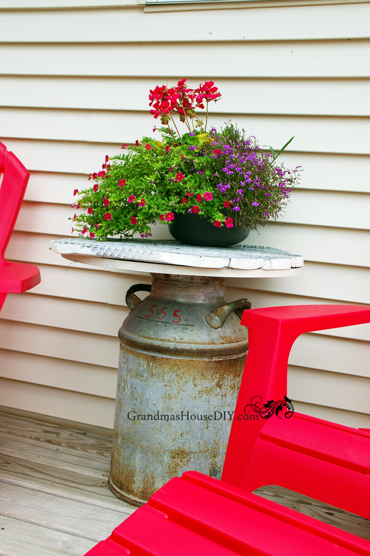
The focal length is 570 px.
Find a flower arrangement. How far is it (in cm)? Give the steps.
Location: (184, 174)
Edges: (74, 194), (297, 169)
Size in pixels = sqrt((297 - 74)**2 + (194 - 169)**2) = 224 px
Real size ~ 57.7 cm
Depth = focal length * real size / size in pixels = 570 * 57.7 / 224 = 146.8 cm
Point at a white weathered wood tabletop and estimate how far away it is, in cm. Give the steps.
Location: (181, 258)
Edges: (50, 247), (302, 264)
Size in pixels = sqrt((302 - 50)**2 + (264 - 247)**2) = 253 px
Real size ~ 56.7 cm
Depth = focal length * real size / size in pixels = 570 * 56.7 / 253 = 127.7 cm
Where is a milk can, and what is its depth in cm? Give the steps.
Location: (176, 382)
Edges: (144, 502), (199, 277)
Size in pixels = sqrt((199 - 144)**2 + (502 - 277)**2) = 232 px
Real size ~ 59.3 cm
Depth = focal length * real size / size in pixels = 570 * 59.3 / 232 = 145.7 cm
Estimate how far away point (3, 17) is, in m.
1.932
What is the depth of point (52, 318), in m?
1.975
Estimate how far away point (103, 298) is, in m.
1.917
